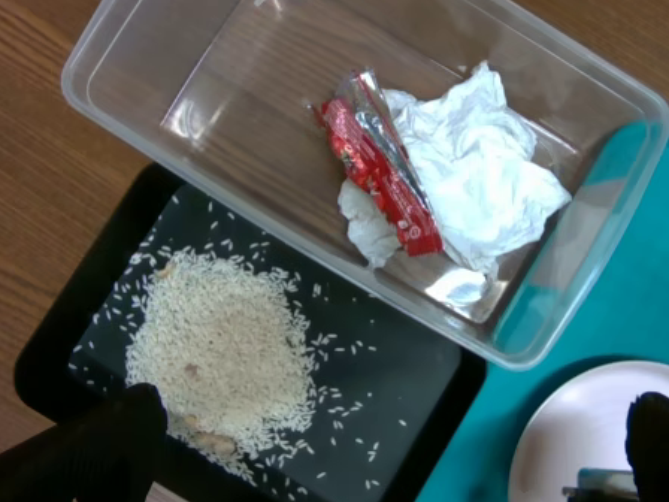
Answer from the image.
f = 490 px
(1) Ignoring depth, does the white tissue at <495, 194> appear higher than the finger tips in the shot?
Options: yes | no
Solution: yes
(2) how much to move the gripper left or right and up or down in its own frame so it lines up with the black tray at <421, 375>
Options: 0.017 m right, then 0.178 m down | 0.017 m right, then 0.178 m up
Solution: 0.017 m right, then 0.178 m down
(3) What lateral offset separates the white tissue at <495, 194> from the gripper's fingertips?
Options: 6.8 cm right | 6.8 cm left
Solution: 6.8 cm right
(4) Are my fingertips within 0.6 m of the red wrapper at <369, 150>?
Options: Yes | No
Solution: Yes
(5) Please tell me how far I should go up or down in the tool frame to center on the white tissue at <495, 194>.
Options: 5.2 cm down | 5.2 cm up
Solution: 5.2 cm down
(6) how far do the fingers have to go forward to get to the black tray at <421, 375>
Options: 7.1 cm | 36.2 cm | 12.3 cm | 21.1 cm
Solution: 21.1 cm
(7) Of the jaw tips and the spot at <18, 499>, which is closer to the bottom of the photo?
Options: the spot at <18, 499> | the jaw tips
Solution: the spot at <18, 499>
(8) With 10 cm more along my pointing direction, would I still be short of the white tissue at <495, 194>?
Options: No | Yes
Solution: Yes
